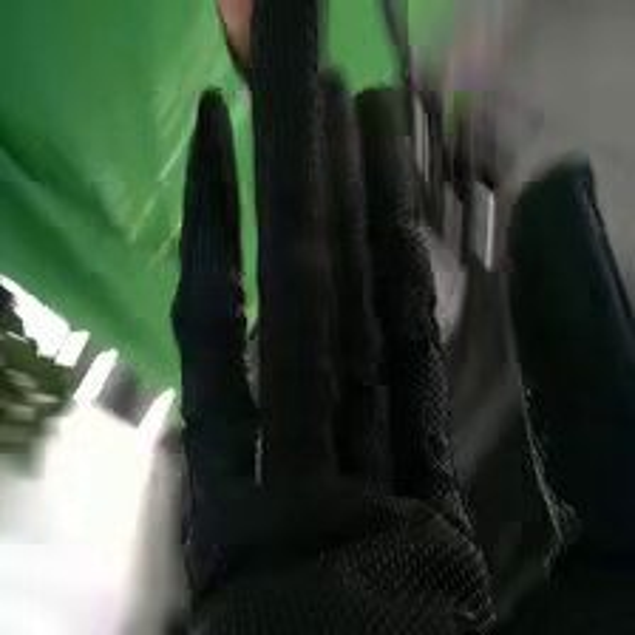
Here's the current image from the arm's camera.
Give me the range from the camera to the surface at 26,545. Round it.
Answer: The camera is 2.28 meters from the surface at 26,545.
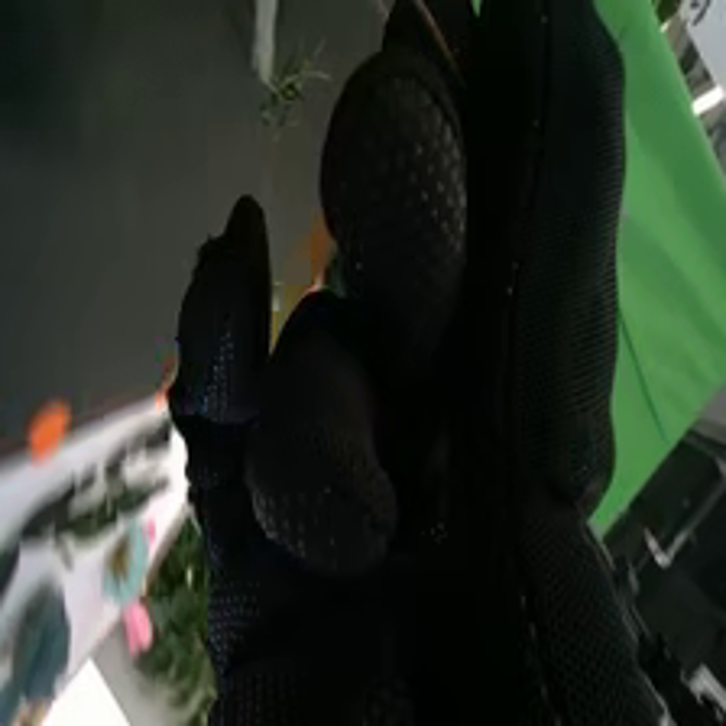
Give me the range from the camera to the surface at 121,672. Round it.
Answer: The camera is 2.18 meters from the surface at 121,672.
